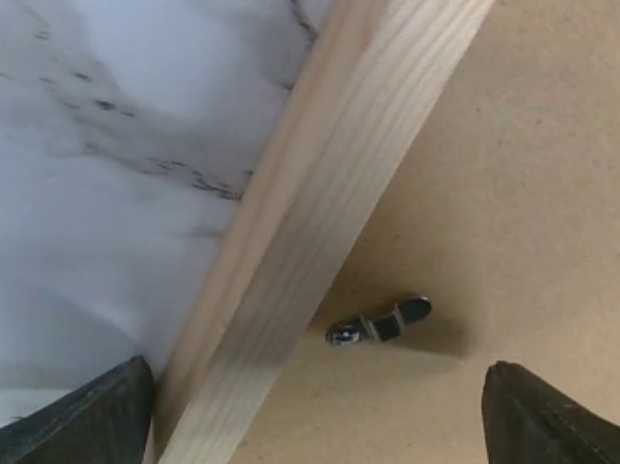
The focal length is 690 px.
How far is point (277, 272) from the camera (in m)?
0.125
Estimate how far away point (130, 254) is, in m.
0.131
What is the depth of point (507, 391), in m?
0.128
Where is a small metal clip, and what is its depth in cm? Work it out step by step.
Position in the image: (384, 328)
Endpoints: (330, 343), (432, 307)
Span in the image = sqrt((432 - 330)^2 + (343 - 307)^2) = 108 px
True span ≈ 2.4 cm
Distance = focal length * true span / span in the image = 690 * 2.4 / 108 = 15.3 cm
